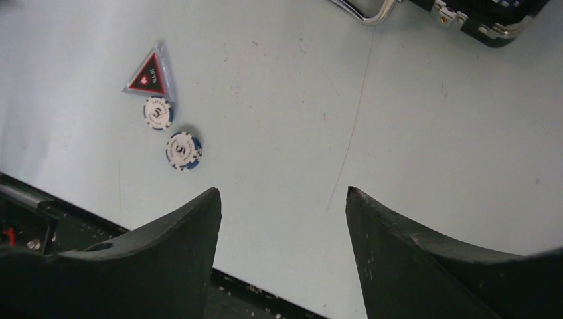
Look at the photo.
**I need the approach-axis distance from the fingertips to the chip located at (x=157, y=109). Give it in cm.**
17.2 centimetres along the approach axis.

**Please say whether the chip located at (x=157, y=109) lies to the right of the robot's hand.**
No

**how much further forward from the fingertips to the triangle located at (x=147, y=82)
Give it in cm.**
19.8 centimetres.

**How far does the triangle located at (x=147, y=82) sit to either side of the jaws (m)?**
Approximately 0.159 metres left.

